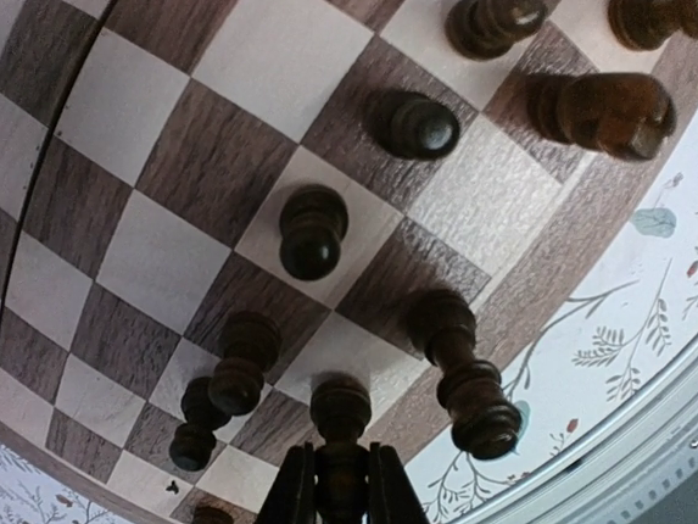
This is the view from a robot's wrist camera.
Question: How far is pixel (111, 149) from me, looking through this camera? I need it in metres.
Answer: 0.088 metres

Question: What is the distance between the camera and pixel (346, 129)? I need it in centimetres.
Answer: 9.0 centimetres

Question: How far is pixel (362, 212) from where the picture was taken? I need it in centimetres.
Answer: 9.7 centimetres

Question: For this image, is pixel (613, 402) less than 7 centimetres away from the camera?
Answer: no

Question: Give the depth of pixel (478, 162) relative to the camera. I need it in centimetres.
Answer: 9.3 centimetres

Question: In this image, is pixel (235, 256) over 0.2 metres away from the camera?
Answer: no

